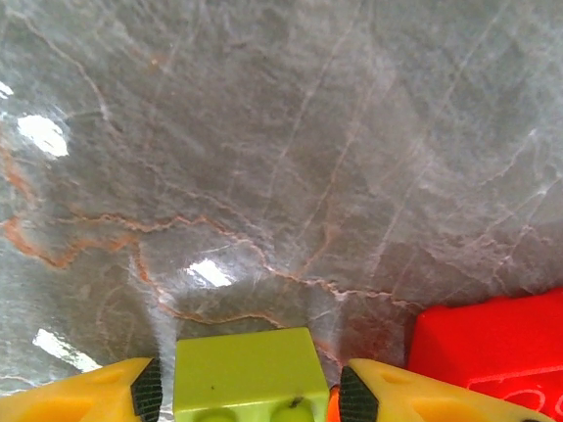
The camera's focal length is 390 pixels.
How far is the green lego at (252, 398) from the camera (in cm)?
7.8
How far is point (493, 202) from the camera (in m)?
0.08
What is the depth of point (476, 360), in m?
0.07
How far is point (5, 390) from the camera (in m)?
0.09
